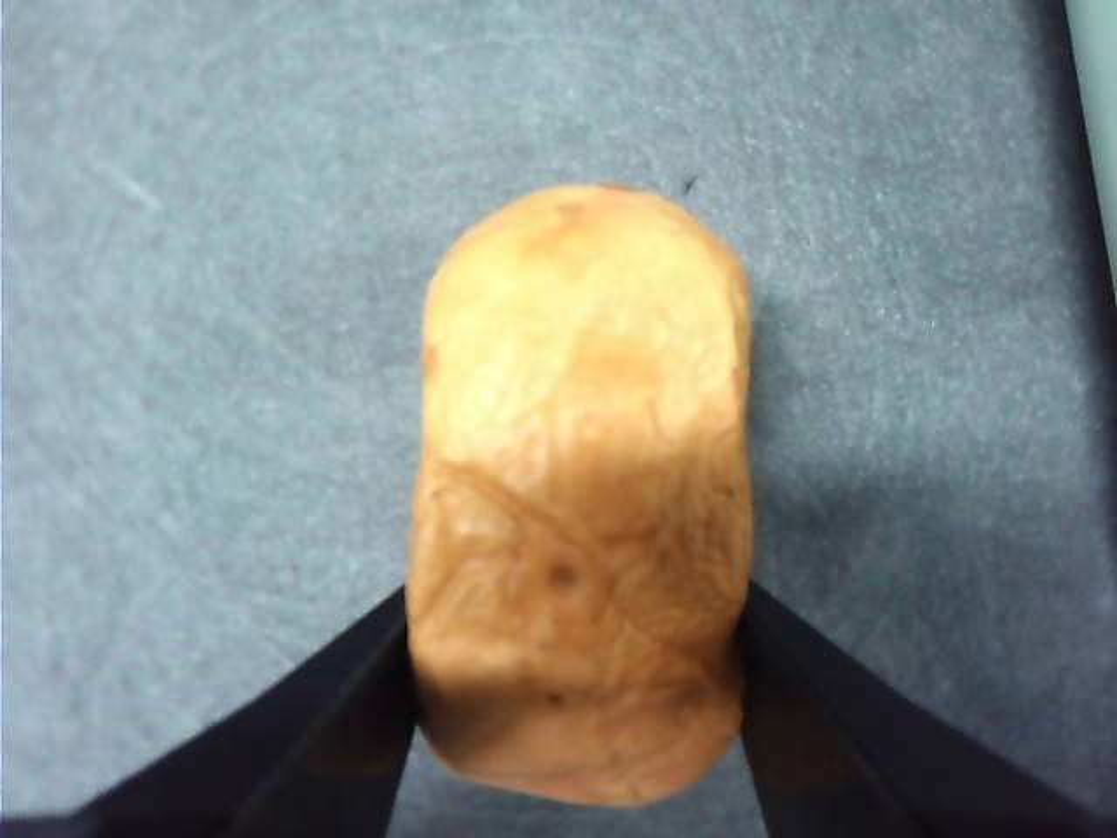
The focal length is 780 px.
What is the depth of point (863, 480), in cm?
15.3
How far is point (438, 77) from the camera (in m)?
0.15
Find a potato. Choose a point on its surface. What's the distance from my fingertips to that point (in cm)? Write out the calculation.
Where the fingertips would meet: pixel (578, 605), depth ≈ 12.3 cm
Potato: pixel (583, 531), depth ≈ 9.3 cm
Ahead = object depth - fingertip depth = 9.3 - 12.3 = -3.0 cm
Right of the fingertips ≈ 0.0 cm
Down from the fingertips ≈ -1.6 cm
Distance = √(ahead² + right² + down²) = √((-3.0)² + 0.0² + (-1.6)²) = 3.4 cm
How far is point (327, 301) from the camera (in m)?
0.14
